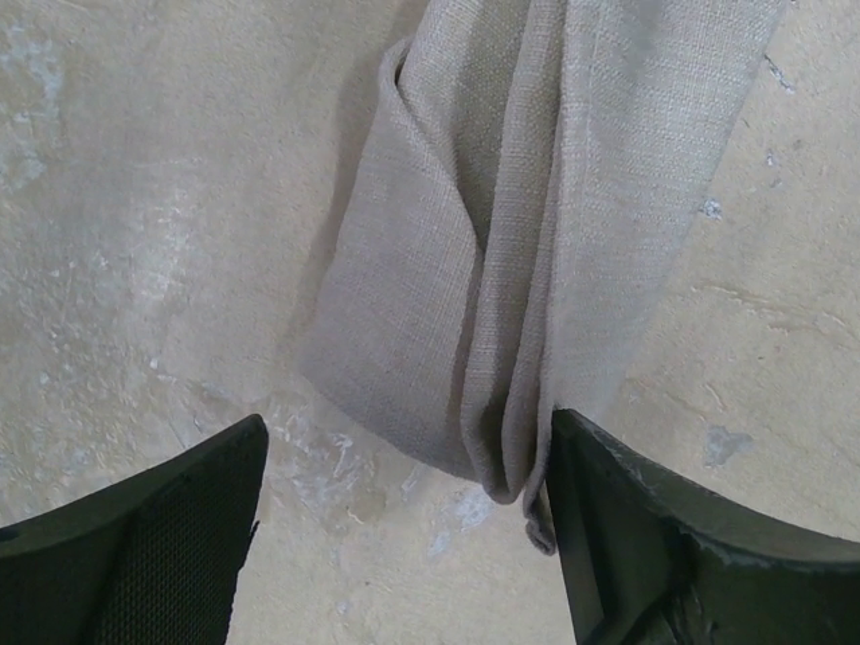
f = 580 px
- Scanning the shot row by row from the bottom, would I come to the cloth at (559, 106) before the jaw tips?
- No.
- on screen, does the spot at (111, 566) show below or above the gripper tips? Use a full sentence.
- In the 2D image, the spot at (111, 566) is below the gripper tips.
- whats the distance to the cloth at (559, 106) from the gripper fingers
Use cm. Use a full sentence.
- The separation between the fingertips and the cloth at (559, 106) measures 8.4 centimeters.
